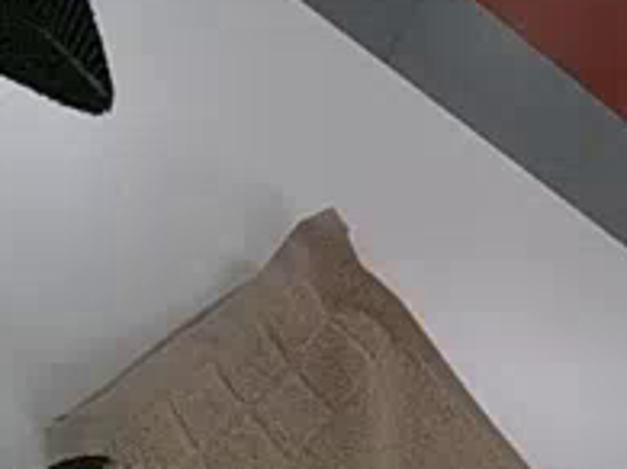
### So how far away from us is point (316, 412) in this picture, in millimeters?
It's about 283 mm away.

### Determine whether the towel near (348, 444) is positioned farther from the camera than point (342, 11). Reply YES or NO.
NO

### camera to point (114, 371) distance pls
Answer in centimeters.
I'd say 27.8 cm.

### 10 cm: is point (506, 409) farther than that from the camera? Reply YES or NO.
YES

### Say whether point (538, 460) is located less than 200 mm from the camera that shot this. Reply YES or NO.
NO

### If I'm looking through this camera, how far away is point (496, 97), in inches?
It's 74.6 in away.

